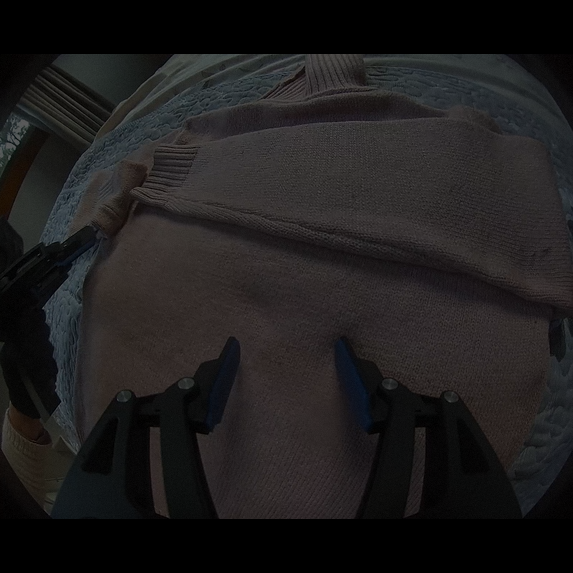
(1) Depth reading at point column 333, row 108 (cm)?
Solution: 15.0
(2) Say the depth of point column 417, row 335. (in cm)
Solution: 10.0
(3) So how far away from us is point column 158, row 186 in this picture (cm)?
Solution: 20.2
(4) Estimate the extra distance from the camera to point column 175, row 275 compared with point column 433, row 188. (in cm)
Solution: 5.8
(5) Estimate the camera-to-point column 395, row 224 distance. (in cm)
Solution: 11.5
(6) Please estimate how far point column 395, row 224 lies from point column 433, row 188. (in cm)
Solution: 4.0
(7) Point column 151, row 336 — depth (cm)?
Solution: 15.3
